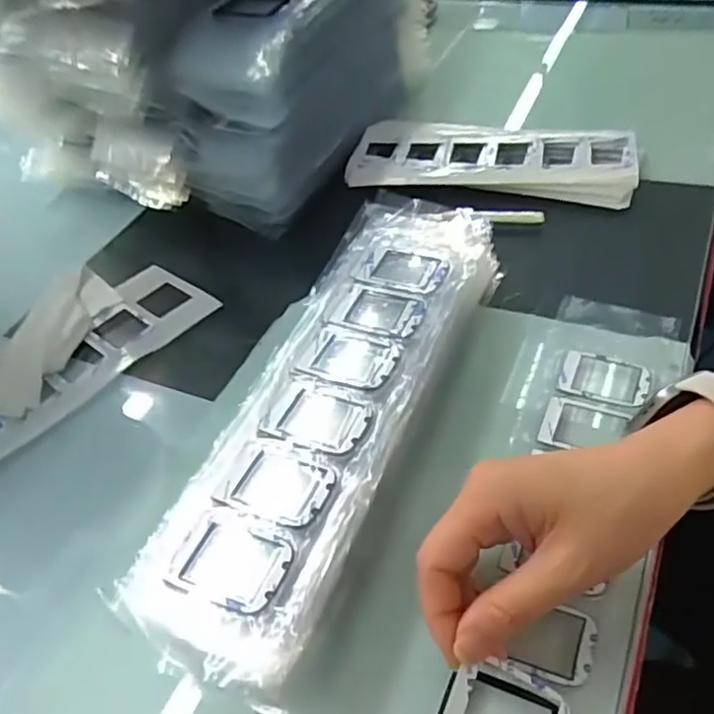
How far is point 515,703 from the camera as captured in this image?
25.8 cm

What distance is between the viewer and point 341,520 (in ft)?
0.903

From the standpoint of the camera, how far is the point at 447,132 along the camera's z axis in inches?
23.27

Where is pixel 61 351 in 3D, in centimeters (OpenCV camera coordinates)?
(-20.6, -0.2, 46.1)

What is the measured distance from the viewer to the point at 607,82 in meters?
0.825

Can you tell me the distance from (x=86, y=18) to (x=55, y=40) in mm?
30

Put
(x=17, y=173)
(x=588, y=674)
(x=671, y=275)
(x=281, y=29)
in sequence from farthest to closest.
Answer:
(x=17, y=173)
(x=671, y=275)
(x=281, y=29)
(x=588, y=674)

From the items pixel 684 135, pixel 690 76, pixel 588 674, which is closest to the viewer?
pixel 588 674

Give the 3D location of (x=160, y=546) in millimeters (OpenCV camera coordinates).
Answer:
(-86, 84, 279)

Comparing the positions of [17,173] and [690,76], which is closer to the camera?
[17,173]

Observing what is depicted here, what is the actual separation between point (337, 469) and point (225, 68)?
1.058ft

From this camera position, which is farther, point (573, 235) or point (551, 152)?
point (551, 152)

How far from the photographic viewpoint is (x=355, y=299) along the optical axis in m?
0.378

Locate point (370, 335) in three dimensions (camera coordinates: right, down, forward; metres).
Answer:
(0.008, -0.011, 0.355)

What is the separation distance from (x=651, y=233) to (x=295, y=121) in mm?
293

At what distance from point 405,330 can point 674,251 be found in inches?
11.59

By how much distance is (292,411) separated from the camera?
323mm

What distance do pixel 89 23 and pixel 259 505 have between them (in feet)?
1.268

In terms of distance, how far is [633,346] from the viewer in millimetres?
396

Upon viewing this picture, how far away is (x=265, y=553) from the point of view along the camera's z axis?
0.885 ft

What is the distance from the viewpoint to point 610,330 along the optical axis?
1.334 feet

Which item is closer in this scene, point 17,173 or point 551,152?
point 551,152

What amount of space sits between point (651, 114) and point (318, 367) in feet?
2.644
